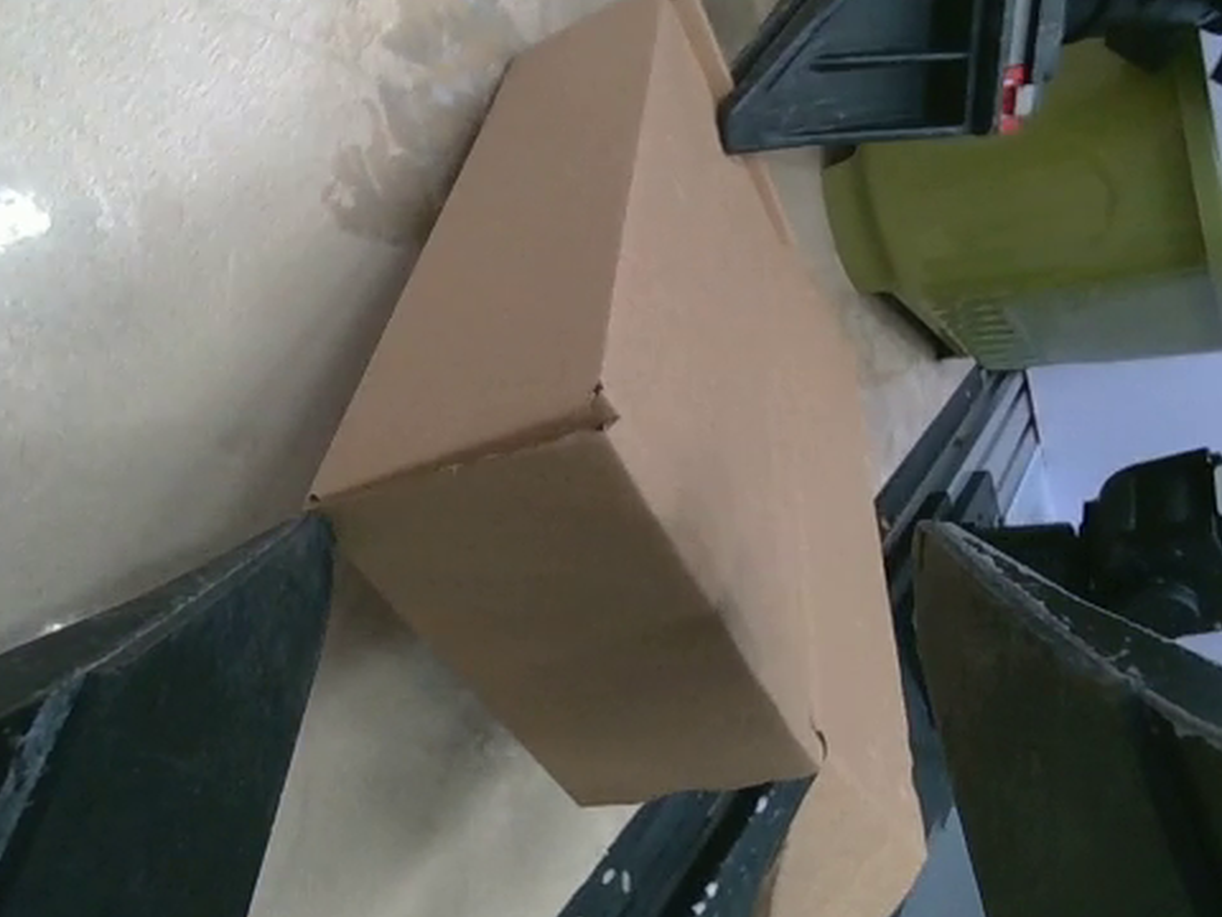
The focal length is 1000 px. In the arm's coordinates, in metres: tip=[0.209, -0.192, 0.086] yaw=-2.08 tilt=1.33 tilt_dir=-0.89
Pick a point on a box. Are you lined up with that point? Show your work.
Box: pixel (596, 477)
Spot straight below the gripper: (618, 541)
Error right in the picture ≈ -0.015 m
Error up in the picture ≈ 0.006 m
Picture right, in the arm's axes = (cos(yaw), sin(yaw)) = (cos(-2.08), sin(-2.08)) = (-0.487, -0.873)
Picture up, in the arm's axes = (-sin(yaw), cos(yaw)) = (0.873, -0.487)
Move = error right * picture right + error up * picture up = -0.015 * (-0.487, -0.873) + 0.006 * (0.873, -0.487) = (0.013, 0.010) m
Target = tip + move = (0.209, -0.192) + (0.013, 0.010) = (0.222, -0.182) m
Length of the move = sqrt(0.013^2 + 0.010^2) = 0.016 m
Lined up (within 0.02 m)? 0.016 < 0.02, so yes
